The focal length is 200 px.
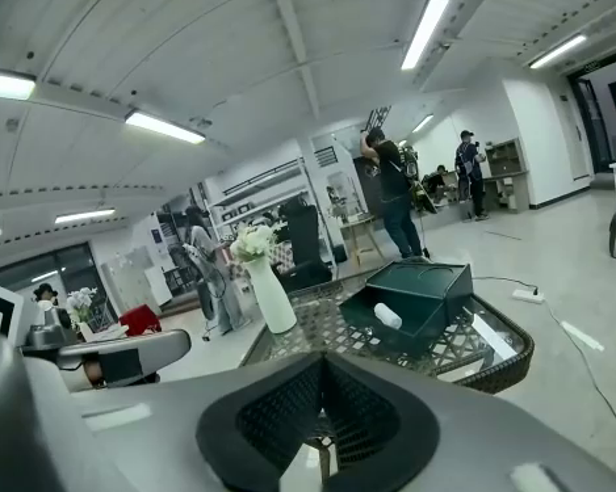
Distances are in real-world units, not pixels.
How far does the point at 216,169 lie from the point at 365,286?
196.62 inches

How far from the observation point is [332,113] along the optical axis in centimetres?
341.5

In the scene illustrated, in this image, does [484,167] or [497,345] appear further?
[484,167]

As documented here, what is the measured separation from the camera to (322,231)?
342.8 cm

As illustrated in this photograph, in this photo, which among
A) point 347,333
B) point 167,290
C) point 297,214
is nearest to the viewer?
point 347,333

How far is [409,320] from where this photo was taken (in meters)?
0.42

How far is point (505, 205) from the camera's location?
2.83 meters

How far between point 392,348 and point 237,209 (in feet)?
12.49

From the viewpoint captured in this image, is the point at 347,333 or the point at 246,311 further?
the point at 246,311

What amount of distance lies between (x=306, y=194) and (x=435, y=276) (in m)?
3.33

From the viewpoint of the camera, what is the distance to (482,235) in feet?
7.34

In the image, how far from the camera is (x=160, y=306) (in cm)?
474.7

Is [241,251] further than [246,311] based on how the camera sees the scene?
No

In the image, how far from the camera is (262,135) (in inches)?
150.00

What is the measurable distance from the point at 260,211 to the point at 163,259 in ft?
13.98

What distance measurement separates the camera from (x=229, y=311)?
228.8 cm

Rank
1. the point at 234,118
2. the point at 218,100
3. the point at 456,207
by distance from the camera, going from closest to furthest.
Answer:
the point at 218,100 → the point at 234,118 → the point at 456,207

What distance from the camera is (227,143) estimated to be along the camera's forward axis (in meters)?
3.60

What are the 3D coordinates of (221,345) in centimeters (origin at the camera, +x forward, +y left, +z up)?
(206.4, 102.5, -113.9)

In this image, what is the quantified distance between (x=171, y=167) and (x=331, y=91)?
129.49 inches

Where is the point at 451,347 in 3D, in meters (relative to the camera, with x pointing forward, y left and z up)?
(0.282, -0.261, -0.185)

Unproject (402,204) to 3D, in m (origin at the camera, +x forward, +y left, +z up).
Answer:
(2.055, -1.050, 0.484)

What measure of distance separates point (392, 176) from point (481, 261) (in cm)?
134.8
